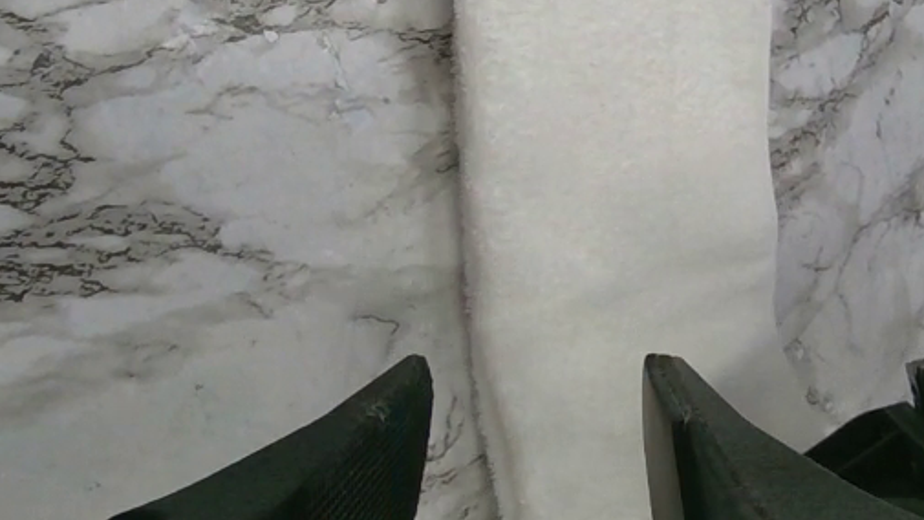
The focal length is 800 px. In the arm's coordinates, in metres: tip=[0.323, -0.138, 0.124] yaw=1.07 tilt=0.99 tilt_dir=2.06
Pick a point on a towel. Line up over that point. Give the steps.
Towel: pixel (615, 154)
Spot straight below the gripper: (300, 307)
Error right in the picture ≈ 0.109 m
Error up in the picture ≈ 0.047 m
Picture right, in the arm's axes = (cos(yaw), sin(yaw)) = (cos(1.07), sin(1.07)) = (0.480, 0.877)
Picture up, in the arm's axes = (-sin(yaw), cos(yaw)) = (-0.877, 0.480)
Move = error right × picture right + error up × picture up = 0.109 × (0.480, 0.877) + 0.047 × (-0.877, 0.480) = (0.011, 0.118) m
Target = tip + move = (0.323, -0.138) + (0.011, 0.118) = (0.334, -0.020) m
Distance to move = √(0.011² + 0.118²) = 0.119 m
Lined up already (within 0.02 m)? 0.119 ≥ 0.02, so no
